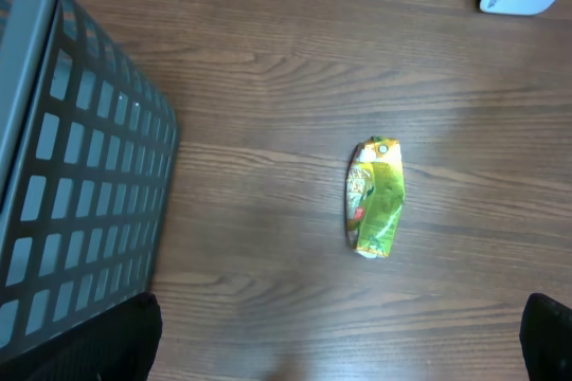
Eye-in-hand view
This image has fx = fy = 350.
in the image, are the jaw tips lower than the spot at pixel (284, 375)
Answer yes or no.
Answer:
No.
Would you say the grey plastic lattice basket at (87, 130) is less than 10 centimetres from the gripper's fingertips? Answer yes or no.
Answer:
No.
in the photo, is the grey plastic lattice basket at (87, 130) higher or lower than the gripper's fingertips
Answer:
Higher.
